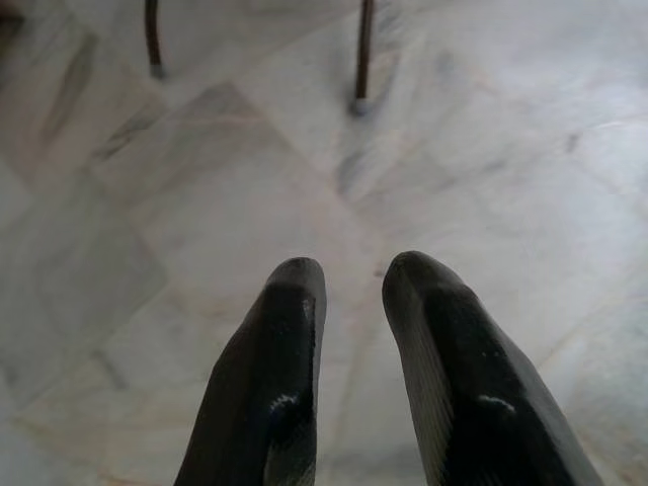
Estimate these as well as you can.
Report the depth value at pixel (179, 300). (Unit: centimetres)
81.6
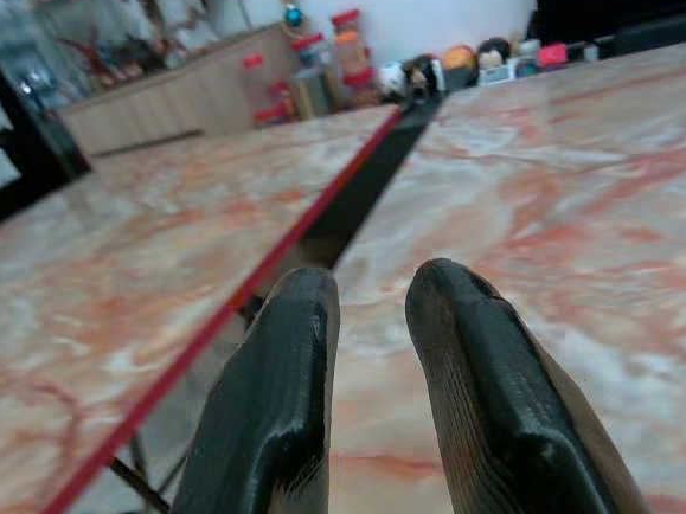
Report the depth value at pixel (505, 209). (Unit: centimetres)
47.2
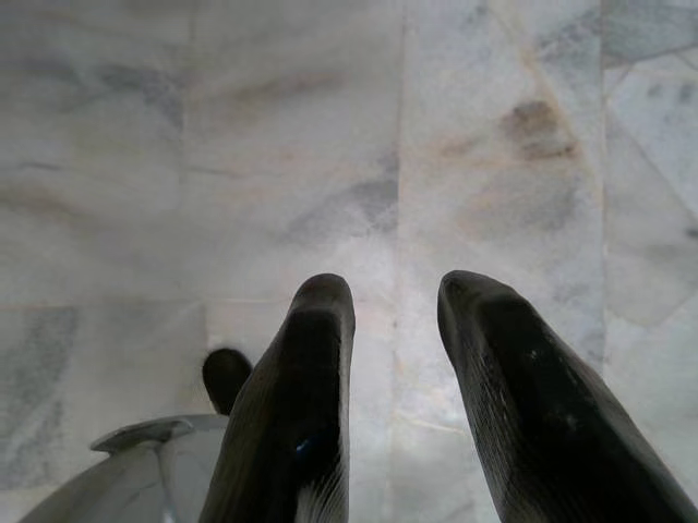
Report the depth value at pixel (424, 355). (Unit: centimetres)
66.5
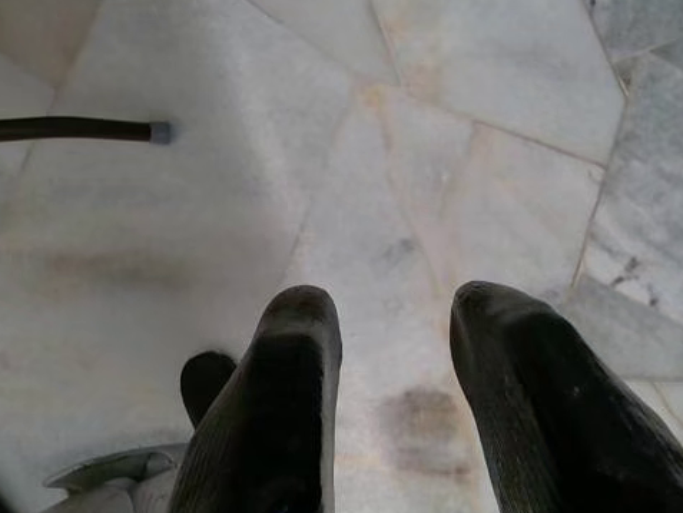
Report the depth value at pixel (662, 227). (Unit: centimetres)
72.6
